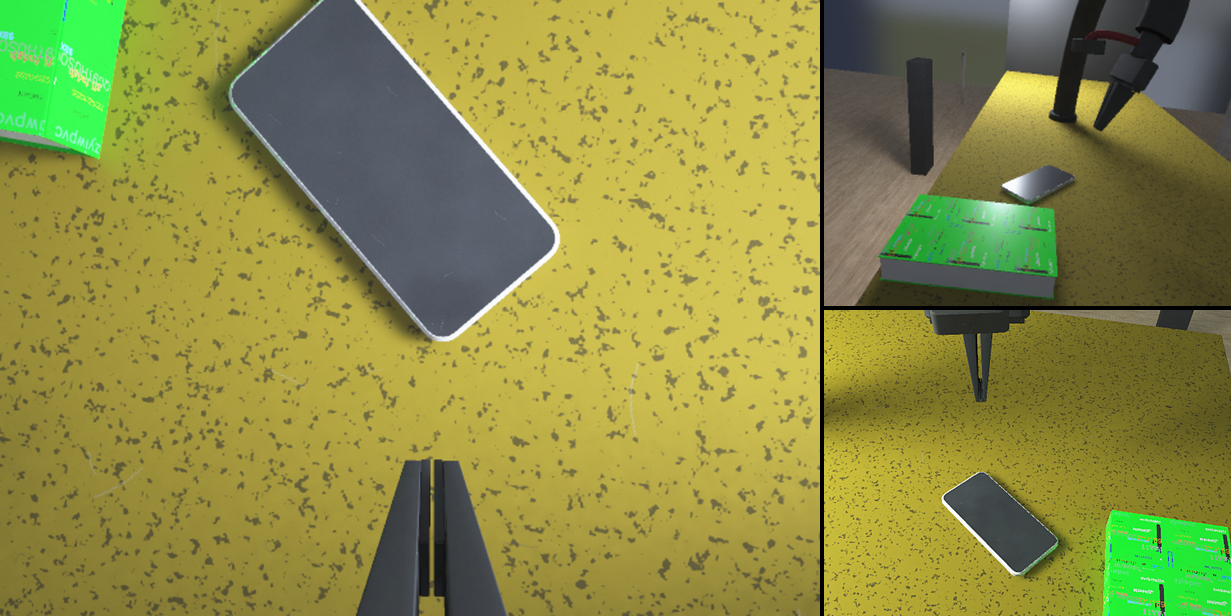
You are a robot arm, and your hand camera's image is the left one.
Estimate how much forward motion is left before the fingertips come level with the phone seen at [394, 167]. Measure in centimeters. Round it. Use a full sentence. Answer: The forward distance from the fingertips along the approach axis to the phone seen at [394, 167] is 13 centimeters.
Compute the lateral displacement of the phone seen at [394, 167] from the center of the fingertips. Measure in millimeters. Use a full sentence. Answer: The lateral shift required before the jaws line up with the phone seen at [394, 167] is 17 millimeters to the left.
